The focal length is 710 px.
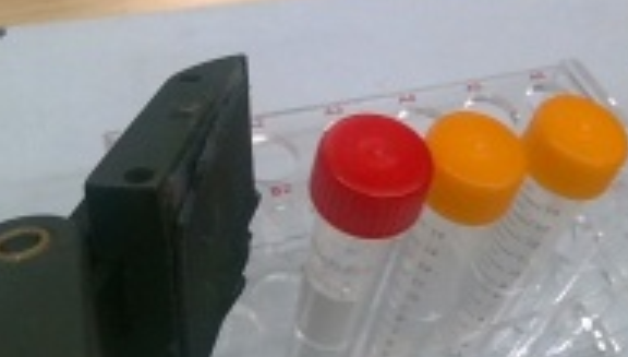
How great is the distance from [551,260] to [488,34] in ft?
0.667

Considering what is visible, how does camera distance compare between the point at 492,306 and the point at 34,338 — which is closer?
the point at 34,338

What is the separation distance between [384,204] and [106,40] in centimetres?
23.3

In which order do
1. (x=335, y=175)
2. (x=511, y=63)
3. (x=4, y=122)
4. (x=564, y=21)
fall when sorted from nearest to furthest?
1. (x=335, y=175)
2. (x=4, y=122)
3. (x=511, y=63)
4. (x=564, y=21)

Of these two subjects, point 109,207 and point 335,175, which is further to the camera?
point 335,175

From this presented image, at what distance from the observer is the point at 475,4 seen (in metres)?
0.372

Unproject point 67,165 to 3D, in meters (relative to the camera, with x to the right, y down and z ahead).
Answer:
(-0.091, -0.006, 0.272)

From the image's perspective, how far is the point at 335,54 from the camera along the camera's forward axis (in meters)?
0.331

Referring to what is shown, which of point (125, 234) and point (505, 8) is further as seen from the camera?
point (505, 8)

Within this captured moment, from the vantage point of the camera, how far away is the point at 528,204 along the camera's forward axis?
15.5cm

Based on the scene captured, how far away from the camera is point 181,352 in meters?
0.079

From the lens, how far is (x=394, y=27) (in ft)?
1.149

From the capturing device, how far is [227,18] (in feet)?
1.110

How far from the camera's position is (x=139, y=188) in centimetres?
7.2

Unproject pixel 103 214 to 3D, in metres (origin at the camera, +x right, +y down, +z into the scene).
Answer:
(-0.021, 0.003, 0.074)

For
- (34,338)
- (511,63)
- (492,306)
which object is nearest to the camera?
(34,338)

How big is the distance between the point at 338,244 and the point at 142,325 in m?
0.057

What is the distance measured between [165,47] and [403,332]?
0.652 feet

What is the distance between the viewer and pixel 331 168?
0.121 m

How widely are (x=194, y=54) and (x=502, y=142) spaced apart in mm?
210

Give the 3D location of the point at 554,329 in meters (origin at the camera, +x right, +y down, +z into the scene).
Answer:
(0.074, 0.046, 0.218)

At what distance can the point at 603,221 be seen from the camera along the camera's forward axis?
194 millimetres
